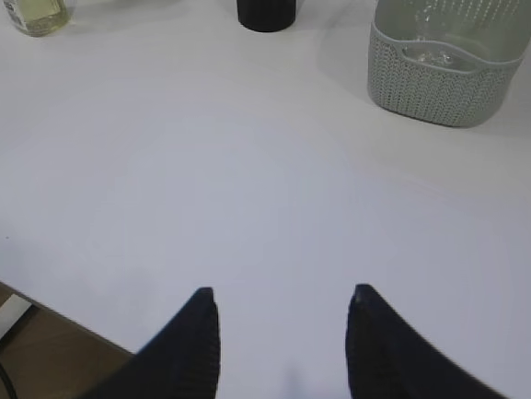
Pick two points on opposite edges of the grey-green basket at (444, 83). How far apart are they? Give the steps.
Actual size ~ 14.1 cm
Edge pixels: (368, 64), (520, 64)
Size in the image = 520 - 368 = 152 px
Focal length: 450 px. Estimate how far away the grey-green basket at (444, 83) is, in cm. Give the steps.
Distance = focal length * actual size / size in the image = 450 * 14.1 / 152 = 41.7 cm
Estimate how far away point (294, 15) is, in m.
0.60
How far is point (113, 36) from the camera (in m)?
0.58
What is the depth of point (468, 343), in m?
0.34
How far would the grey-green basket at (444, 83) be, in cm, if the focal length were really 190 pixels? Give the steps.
Distance = focal length * actual size / size in the image = 190 * 14.1 / 152 = 17.6 cm
